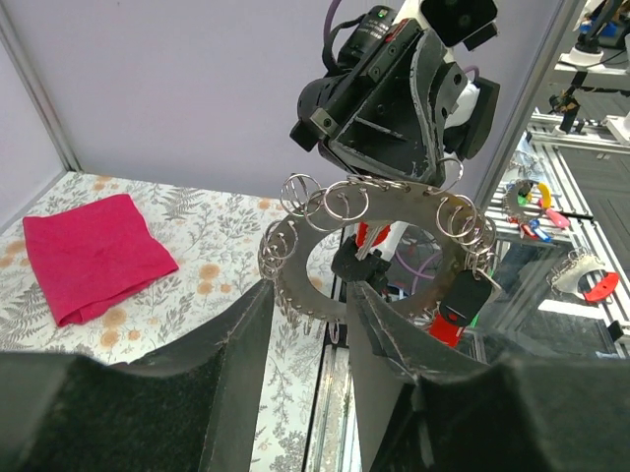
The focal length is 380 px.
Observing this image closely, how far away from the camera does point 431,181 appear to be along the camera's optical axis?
0.20 meters

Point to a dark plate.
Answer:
[296,280]

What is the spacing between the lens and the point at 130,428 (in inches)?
1.73

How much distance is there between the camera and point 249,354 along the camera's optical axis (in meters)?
0.10

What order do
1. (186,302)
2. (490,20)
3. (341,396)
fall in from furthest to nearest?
(186,302)
(341,396)
(490,20)

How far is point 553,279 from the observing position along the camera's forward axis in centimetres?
77.5

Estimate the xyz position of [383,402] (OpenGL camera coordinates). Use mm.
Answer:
(13, -32, -74)

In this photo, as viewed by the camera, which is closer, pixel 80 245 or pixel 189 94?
pixel 80 245

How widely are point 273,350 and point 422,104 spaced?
50.6 centimetres

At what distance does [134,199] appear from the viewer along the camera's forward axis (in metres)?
0.89

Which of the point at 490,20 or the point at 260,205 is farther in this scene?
the point at 260,205

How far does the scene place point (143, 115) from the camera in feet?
2.85

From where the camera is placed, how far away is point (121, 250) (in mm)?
751

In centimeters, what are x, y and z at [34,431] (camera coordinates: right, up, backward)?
(-2.2, -1.5, -3.0)

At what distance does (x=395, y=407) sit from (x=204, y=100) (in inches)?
34.09

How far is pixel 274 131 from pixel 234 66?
15.4 cm

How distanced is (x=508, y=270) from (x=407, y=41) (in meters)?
0.74

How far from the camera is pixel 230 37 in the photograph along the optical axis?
72.2 centimetres
